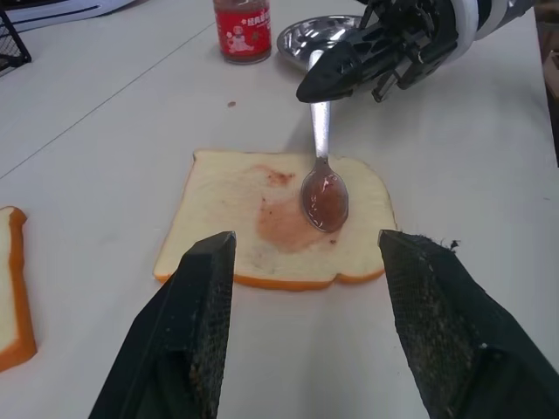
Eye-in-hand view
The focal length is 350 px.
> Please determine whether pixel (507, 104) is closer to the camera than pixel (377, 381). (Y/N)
N
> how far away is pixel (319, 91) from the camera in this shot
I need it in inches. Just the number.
8
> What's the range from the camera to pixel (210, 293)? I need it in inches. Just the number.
3
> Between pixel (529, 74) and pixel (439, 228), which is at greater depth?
pixel (529, 74)
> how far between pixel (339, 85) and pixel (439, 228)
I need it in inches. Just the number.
4
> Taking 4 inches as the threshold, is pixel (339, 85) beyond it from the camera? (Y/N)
Y
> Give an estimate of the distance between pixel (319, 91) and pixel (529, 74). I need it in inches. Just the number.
11
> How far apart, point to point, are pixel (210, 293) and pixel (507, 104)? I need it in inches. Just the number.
14
